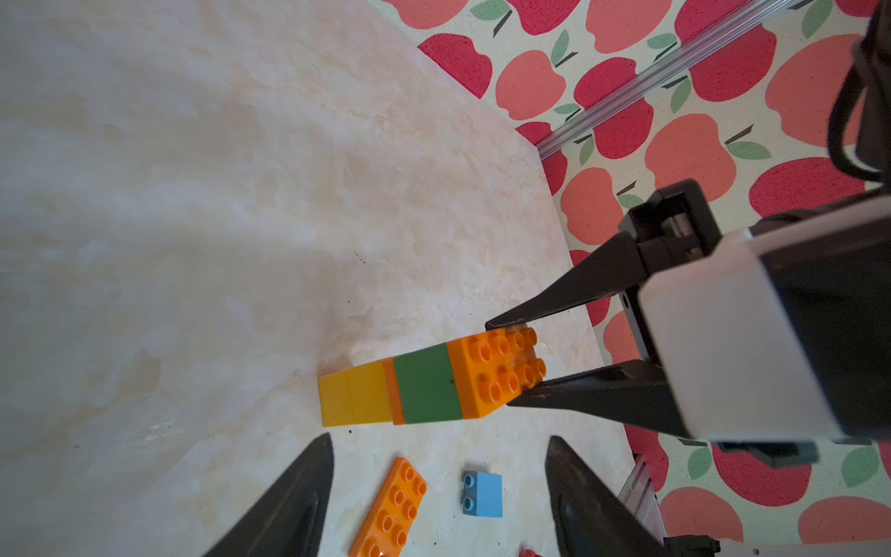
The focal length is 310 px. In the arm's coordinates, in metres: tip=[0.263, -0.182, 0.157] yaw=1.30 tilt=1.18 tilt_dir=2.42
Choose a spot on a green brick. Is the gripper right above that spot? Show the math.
Green brick: pixel (425, 378)
Where the gripper would land: (260, 455)
Offset right in the picture ≈ 0.031 m
Offset up in the picture ≈ 0.030 m
Picture right, in the arm's axes = (cos(yaw), sin(yaw)) = (cos(1.30), sin(1.30)) = (0.267, 0.964)
Picture up, in the arm's axes = (-sin(yaw), cos(yaw)) = (-0.964, 0.267)
Move = offset right × picture right + offset up × picture up = 0.031 × (0.267, 0.964) + 0.030 × (-0.964, 0.267) = (-0.021, 0.038) m
Goal = tip + move = (0.263, -0.182) + (-0.021, 0.038) = (0.242, -0.144) m
Length of the move = √((-0.021)² + 0.038²) = 0.043 m
Lined up (within 0.02 m)? 0.043 ≥ 0.02, so no
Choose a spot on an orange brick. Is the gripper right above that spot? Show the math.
Orange brick: pixel (382, 538)
Where the gripper would land: (260, 455)
Offset right in the picture ≈ 0.087 m
Offset up in the picture ≈ -0.045 m
Picture right, in the arm's axes = (cos(yaw), sin(yaw)) = (cos(1.30), sin(1.30)) = (0.267, 0.964)
Picture up, in the arm's axes = (-sin(yaw), cos(yaw)) = (-0.964, 0.267)
Move = offset right × picture right + offset up × picture up = 0.087 × (0.267, 0.964) + (-0.045) × (-0.964, 0.267) = (0.067, 0.072) m
Goal = tip + move = (0.263, -0.182) + (0.067, 0.072) = (0.330, -0.110) m
Length of the move = √(0.067² + 0.072²) = 0.098 m
Lined up (within 0.02 m)? 0.098 ≥ 0.02, so no
